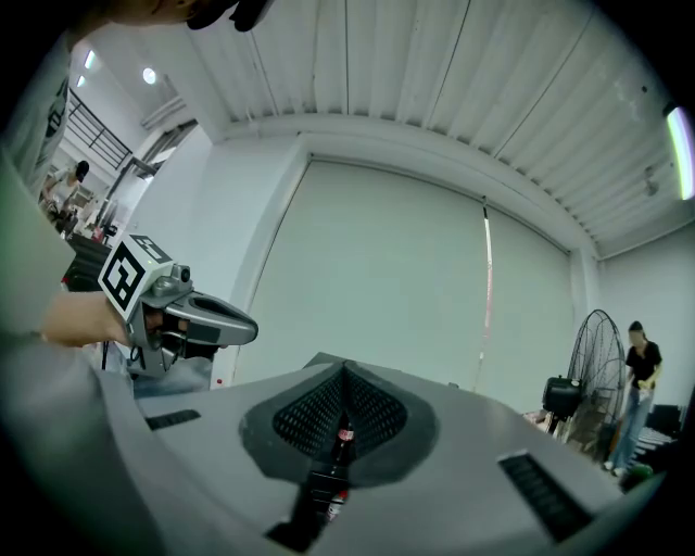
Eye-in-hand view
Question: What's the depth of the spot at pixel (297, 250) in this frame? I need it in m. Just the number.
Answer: 1.08

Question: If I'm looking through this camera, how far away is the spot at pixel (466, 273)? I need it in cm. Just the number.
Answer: 107

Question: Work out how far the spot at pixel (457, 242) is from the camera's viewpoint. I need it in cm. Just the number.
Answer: 111

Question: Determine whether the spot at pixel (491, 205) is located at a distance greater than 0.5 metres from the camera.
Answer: Yes.

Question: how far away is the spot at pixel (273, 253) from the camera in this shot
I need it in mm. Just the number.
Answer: 1074

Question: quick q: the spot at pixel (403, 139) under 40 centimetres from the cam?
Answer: No.

